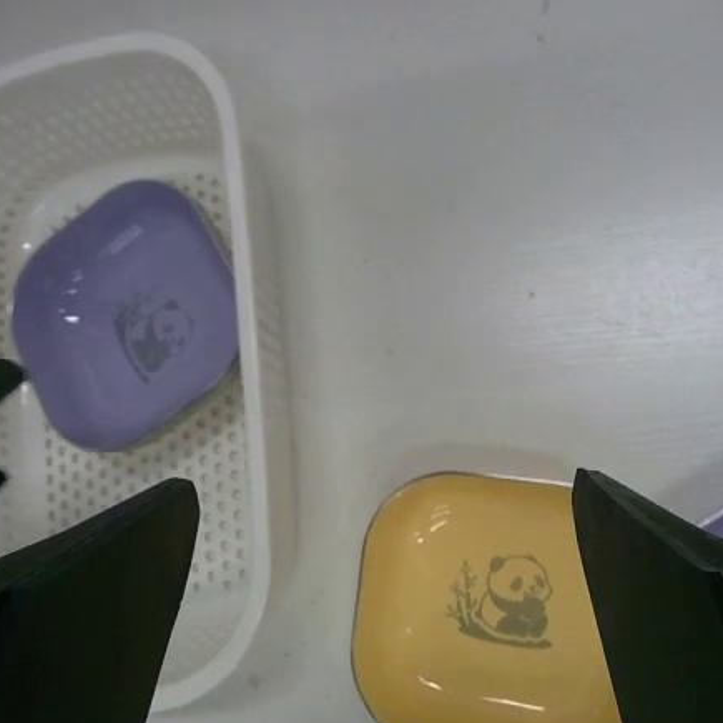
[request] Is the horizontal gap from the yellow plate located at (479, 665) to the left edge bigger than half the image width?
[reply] Yes.
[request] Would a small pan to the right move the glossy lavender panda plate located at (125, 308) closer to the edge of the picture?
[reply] Yes.
